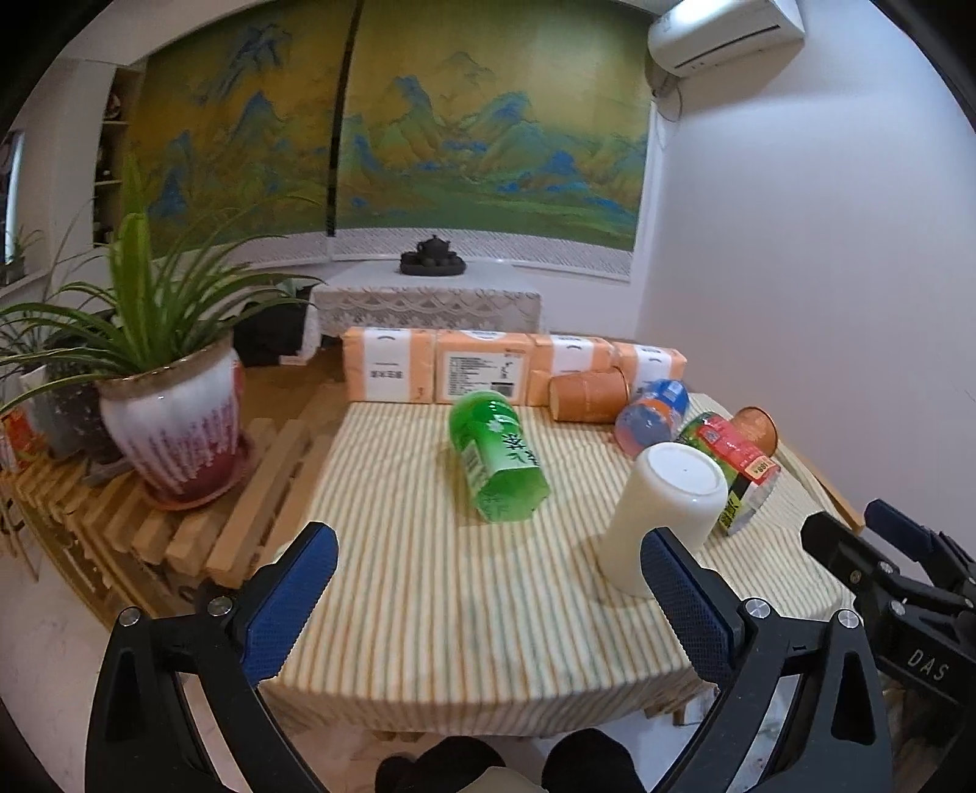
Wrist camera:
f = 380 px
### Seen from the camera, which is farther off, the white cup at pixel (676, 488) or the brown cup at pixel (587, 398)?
The brown cup.

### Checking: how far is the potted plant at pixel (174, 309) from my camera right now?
~24.3 cm.

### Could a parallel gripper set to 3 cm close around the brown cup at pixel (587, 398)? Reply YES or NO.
NO.

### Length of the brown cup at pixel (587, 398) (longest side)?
~9.7 cm.

